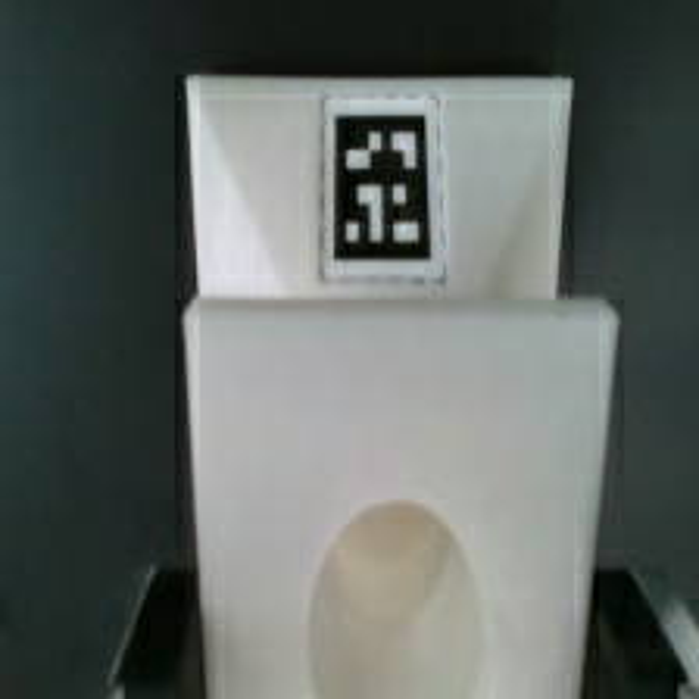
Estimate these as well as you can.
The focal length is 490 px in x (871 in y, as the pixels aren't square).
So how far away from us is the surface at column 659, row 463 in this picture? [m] About 0.138 m.
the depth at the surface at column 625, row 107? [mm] About 122 mm.
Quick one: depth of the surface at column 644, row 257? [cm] About 12.8 cm.
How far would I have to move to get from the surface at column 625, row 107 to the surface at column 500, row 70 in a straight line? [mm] About 32 mm.
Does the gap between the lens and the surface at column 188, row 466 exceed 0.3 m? No.
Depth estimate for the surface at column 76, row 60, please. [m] About 0.120 m.
